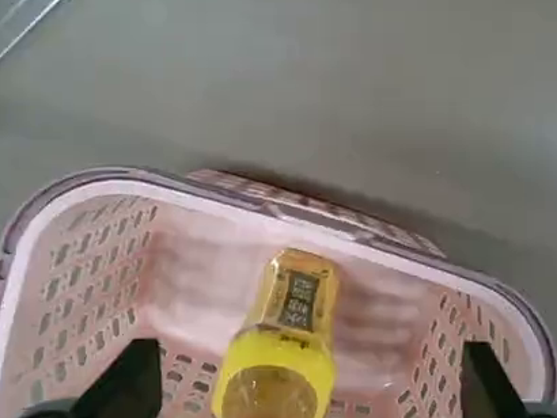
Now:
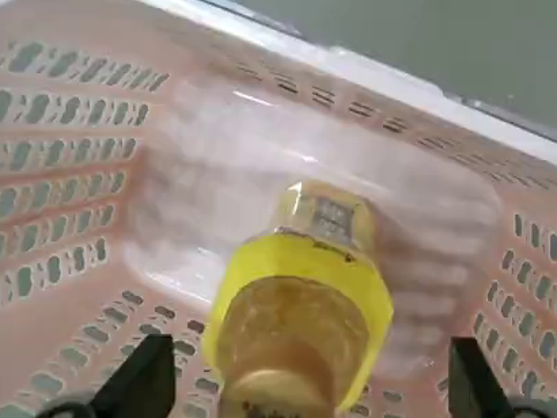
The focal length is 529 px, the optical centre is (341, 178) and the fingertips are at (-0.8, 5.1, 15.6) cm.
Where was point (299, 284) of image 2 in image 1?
[271, 370]
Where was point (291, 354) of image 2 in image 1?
out of view
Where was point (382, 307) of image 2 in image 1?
[326, 376]
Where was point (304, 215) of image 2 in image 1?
[278, 300]
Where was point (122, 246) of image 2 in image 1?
[147, 309]
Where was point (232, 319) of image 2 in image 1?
[230, 395]
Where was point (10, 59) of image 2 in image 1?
[67, 226]
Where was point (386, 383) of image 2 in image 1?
[358, 398]
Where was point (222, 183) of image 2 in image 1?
[219, 254]
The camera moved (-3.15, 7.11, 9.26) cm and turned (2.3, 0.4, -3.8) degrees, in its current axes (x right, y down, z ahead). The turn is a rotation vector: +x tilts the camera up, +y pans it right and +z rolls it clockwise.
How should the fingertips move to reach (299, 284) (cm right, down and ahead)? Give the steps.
Match in image 1: (271, 370)
Lens distortion: small
Without the rotation = (271, 370) rotated by (-2.3, -0.4, 3.8) degrees = (253, 389)
Parallax in y = 389 − 284 = 105 px
Pixels from centre = 389 − 178 = 211 px
Depth = (focal length × move down − pixels from centre × move ahead) ÷ parallax = (529 × 7.11 − 211 × 9.26) ÷ 105 = (3761.19 − 1953.86) ÷ 105 = 1807.33 ÷ 105 = 17.2 cm
Right of the camera = (x − centre x) × depth ÷ focal length = (299 − 341) × 17.2 ÷ 529 = -1.4 cm
Down from the camera = (y − centre y) × depth ÷ focal length = (284 − 178) × 17.2 ÷ 529 = 3.4 cm
From the fingertips = (right, down, depth) − fingertips = (-1.4, 3.4, 17.2) − (-0.8, 5.1, 15.6) = (-0.6, -1.7, 1.6) cm
Between the fingers? no
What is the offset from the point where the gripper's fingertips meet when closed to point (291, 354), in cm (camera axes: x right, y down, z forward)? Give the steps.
Match in image 1: out of view, so can't triangulate
Depth by eye ≈ 14.0 cm
Right of the camera = (x − centre x) × depth ÷ focal length = (291 − 341) × 14.0 ÷ 529 = -1.3 cm
Down from the camera = (y − centre y) × depth ÷ focal length = (354 − 178) × 14.0 ÷ 529 = 4.7 cm
From the fingertips = (right, down, depth) − fingertips = (-1.3, 4.7, 14.0) − (-0.8, 5.1, 15.6) = (-0.5, -0.4, -1.6) cm
Between the fingers? yes
